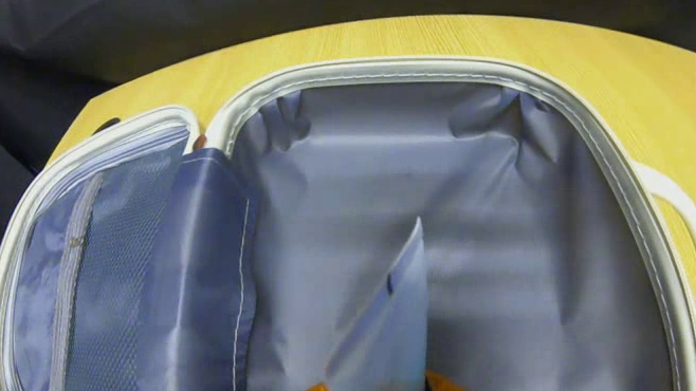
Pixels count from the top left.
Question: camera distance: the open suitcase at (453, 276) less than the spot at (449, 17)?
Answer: Yes

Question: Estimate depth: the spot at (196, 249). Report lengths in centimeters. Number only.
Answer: 12.3

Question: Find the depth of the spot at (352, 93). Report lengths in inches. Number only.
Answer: 7.6

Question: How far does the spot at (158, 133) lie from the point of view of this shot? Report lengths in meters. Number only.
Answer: 0.191

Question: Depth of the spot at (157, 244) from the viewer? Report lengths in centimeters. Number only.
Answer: 12.5

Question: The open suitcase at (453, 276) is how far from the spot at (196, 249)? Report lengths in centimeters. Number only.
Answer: 12.5

